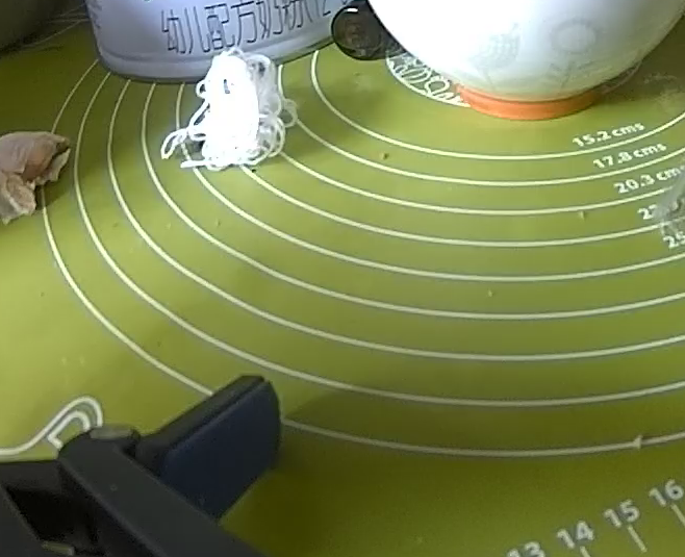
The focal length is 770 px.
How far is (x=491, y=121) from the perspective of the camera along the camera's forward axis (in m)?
0.245

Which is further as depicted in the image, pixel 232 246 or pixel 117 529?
pixel 232 246

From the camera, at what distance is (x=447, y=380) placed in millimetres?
173

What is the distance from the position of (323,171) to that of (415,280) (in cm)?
5.7

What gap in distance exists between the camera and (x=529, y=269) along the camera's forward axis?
0.634 ft

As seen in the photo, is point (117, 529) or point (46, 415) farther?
point (46, 415)

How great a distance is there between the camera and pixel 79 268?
0.220 meters

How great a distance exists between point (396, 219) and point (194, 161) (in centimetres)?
7.1

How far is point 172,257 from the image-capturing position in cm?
21.7

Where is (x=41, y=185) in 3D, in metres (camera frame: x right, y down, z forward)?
(-0.104, -0.029, 0.256)

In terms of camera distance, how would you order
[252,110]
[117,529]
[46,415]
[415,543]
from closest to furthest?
[117,529] < [415,543] < [46,415] < [252,110]

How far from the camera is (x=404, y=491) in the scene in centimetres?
15.3

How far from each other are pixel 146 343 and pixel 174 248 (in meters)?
0.036

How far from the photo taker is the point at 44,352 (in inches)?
7.74

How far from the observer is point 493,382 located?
0.170m

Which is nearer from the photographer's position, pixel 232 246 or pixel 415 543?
pixel 415 543

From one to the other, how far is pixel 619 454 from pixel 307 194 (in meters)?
0.119

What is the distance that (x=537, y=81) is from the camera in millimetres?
215

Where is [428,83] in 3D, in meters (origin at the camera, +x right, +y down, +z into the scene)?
(0.029, -0.067, 0.268)

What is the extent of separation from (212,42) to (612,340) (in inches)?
7.26

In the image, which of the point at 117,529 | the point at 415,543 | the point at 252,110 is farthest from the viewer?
the point at 252,110

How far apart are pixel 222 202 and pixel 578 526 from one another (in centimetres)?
13.9

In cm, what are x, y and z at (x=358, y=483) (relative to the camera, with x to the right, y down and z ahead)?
(0.2, 4.1, 15.6)
